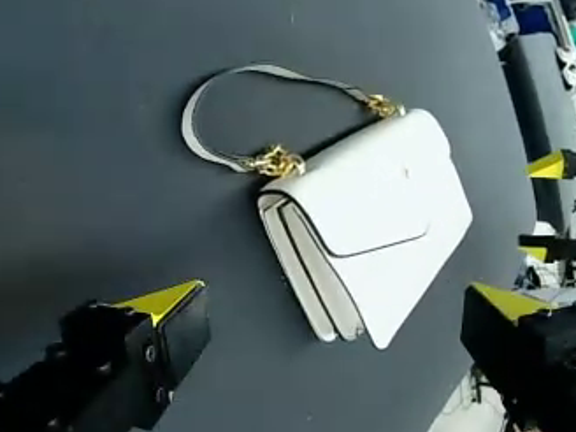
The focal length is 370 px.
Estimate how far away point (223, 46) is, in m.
0.262
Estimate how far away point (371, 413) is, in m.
0.307
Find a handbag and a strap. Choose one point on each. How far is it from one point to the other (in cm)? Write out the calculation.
Handbag: at (364, 202), depth ≈ 26.6 cm
Strap: at (190, 122), depth ≈ 23.2 cm
Gap across the image ≈ 12.9 cm
Depth gap = 26.6 - 23.2 = 3.4 cm
Distance = √(gap across the image² + depth gap²) = √(12.9² + 3.4²) = 13.3 cm
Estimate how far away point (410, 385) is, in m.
0.357
